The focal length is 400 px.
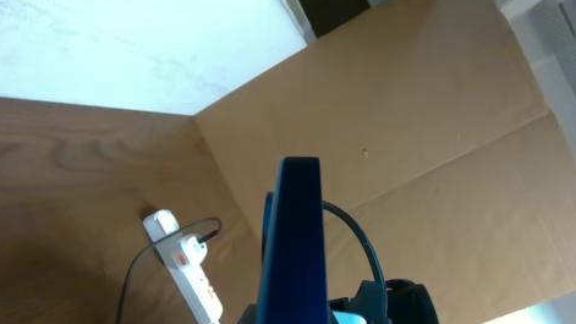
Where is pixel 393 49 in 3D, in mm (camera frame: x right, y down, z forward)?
(246, -261, 940)

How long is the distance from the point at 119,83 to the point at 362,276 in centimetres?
71.8

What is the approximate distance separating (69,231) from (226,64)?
46.1 cm

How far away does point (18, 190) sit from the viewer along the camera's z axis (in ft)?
1.517

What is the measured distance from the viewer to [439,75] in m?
0.921

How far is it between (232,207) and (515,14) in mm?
2997

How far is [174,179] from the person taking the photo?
825mm

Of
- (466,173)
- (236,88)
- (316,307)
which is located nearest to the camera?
(316,307)

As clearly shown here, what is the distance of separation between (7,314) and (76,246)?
0.129 meters

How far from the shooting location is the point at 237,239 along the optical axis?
97.5cm

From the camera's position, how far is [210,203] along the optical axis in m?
0.928

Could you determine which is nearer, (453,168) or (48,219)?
(48,219)

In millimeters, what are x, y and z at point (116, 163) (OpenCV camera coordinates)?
(-286, 3, 668)

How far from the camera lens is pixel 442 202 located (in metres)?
0.945

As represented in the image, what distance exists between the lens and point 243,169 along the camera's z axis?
1054 mm

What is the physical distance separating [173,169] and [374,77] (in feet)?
1.674

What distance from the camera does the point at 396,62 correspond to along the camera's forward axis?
0.940 meters

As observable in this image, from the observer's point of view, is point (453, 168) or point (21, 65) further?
point (453, 168)

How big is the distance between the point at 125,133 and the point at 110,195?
0.540 ft

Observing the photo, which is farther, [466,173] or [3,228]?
[466,173]

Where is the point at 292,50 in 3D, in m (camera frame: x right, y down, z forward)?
(0.012, -0.267, 0.974)

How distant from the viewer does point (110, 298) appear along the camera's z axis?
50.3cm

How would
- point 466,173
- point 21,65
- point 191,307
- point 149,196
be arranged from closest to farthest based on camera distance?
point 21,65
point 191,307
point 149,196
point 466,173
